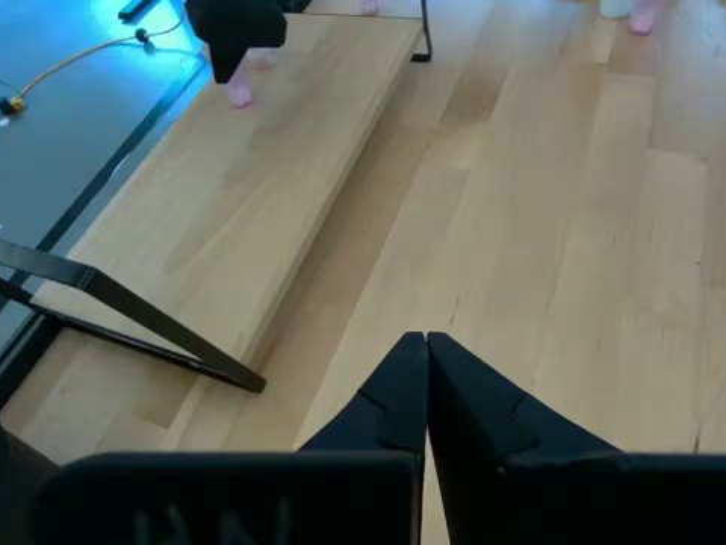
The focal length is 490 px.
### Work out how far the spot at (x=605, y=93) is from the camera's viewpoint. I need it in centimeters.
46.8 cm

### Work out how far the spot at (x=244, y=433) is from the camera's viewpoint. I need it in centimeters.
34.5 cm

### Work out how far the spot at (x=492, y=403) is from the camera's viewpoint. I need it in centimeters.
7.2 cm

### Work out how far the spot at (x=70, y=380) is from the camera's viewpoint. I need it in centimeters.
39.4 cm

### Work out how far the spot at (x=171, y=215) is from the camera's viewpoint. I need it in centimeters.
41.1 cm

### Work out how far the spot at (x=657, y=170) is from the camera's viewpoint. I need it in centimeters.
40.5 cm

